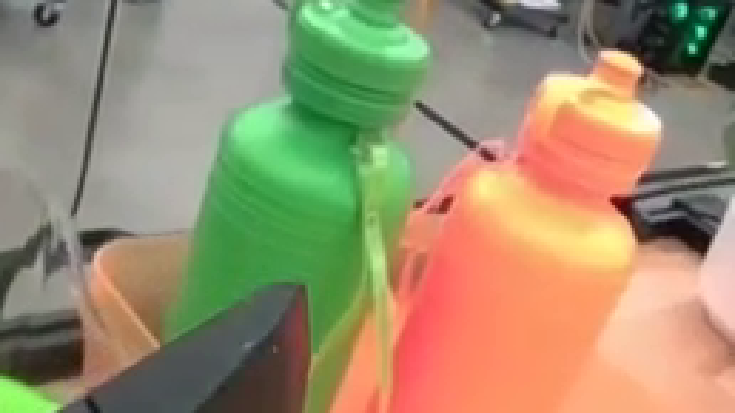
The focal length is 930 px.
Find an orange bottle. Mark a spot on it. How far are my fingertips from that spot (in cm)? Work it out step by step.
Where the fingertips would meet: pixel (526, 307), depth ≈ 11.0 cm
Orange bottle: pixel (511, 297), depth ≈ 33.0 cm
Ahead = object depth − fingertip depth = 33.0 − 11.0 = 22.0 cm
Right of the fingertips ≈ 1.5 cm
Down from the fingertips ≈ 3.5 cm
Distance = √(ahead² + right² + down²) = √(22.0² + 1.5² + 3.5²) = 22.3 cm
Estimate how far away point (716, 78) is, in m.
4.912
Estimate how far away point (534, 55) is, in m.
4.296
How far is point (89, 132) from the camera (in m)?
2.289
